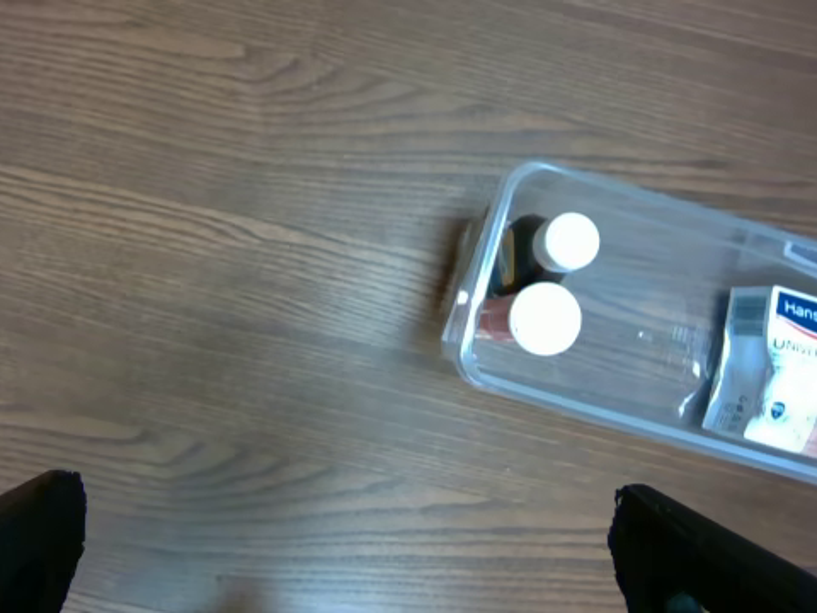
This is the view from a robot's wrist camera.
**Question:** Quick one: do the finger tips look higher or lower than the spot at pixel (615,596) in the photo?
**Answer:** Higher

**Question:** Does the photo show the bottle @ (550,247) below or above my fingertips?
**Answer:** Above

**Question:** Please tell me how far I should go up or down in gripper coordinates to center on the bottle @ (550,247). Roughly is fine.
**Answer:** Down by 3 cm

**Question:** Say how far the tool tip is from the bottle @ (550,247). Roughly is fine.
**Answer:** Approximately 23 cm

